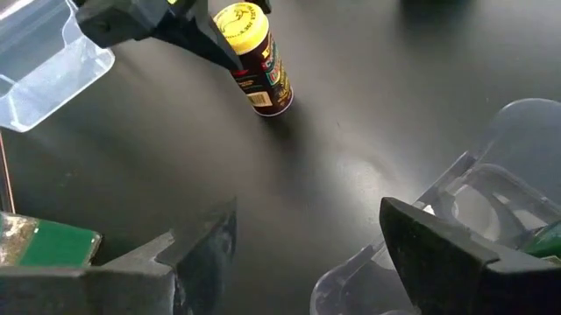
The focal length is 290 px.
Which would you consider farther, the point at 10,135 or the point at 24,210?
the point at 10,135

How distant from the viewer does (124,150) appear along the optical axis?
14.38 inches

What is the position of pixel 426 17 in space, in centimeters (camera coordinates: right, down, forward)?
(16.4, -16.6, 32.7)

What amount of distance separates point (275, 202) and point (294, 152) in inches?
2.22

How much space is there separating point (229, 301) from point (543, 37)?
39.5 cm

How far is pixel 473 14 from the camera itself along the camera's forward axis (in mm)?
311

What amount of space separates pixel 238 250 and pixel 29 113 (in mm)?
399

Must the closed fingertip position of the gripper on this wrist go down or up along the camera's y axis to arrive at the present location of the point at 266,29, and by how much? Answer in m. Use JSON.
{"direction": "up", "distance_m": 0.126}

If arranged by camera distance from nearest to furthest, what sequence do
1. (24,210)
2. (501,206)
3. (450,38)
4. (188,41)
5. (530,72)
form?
(188,41) → (501,206) → (530,72) → (450,38) → (24,210)

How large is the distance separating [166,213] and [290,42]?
258 mm

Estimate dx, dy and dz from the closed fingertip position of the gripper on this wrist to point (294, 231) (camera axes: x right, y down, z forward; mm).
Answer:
(-1, 48, 156)

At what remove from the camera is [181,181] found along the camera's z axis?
0.322 m

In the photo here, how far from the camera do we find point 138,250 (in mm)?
64

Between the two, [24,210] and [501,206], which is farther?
[24,210]

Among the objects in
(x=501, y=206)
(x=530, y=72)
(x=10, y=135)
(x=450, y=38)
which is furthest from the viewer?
(x=10, y=135)

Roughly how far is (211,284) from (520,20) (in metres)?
0.386

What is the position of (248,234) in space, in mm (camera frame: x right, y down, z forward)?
(-36, 72, 276)

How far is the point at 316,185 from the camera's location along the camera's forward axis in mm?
278

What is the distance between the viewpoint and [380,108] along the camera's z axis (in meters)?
0.294

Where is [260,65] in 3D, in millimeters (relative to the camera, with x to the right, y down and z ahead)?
(-22, -84, 252)

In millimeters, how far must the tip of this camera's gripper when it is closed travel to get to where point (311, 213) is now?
162

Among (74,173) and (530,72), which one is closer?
(530,72)

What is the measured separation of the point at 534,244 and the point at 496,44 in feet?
0.661

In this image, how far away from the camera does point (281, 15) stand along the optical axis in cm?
39.2

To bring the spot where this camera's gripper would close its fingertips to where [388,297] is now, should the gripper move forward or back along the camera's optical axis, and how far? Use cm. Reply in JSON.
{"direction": "forward", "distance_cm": 11.5}

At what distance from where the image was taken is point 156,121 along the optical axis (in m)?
0.372

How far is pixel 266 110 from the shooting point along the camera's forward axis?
317 mm
